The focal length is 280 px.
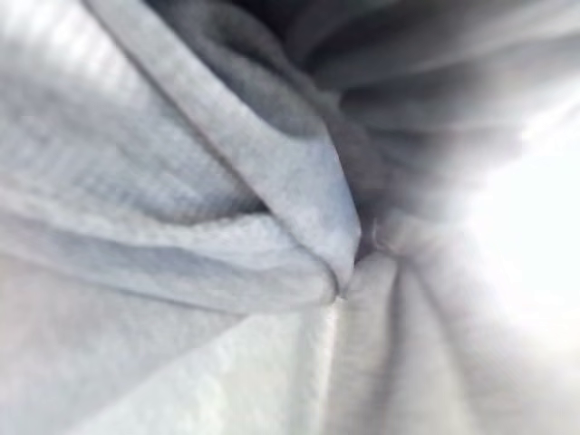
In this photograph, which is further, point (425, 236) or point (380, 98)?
point (425, 236)

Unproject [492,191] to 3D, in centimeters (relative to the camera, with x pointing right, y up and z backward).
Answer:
(4.9, 1.1, -7.1)

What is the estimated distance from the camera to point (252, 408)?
69mm

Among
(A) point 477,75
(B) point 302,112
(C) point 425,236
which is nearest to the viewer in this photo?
(A) point 477,75

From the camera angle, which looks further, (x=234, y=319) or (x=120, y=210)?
(x=234, y=319)

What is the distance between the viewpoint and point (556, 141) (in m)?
0.061

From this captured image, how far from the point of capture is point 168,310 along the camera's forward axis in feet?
0.224

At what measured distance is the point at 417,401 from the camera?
75 mm

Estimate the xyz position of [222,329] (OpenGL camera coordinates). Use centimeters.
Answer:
(-2.0, -2.6, -7.6)

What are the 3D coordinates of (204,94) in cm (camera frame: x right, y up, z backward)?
(-1.7, 2.6, -5.2)

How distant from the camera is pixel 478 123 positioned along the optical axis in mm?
52

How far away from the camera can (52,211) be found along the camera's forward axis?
2.04 inches

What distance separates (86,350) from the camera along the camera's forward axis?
0.057 metres

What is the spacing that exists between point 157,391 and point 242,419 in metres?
0.021

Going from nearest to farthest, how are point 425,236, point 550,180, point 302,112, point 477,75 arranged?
point 477,75
point 302,112
point 425,236
point 550,180

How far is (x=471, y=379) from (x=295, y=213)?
0.208 ft

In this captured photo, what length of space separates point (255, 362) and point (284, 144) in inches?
2.16

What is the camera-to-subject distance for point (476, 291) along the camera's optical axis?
0.081 metres

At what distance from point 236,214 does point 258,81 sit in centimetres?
2.9

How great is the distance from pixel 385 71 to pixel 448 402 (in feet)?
0.261

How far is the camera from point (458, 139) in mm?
60
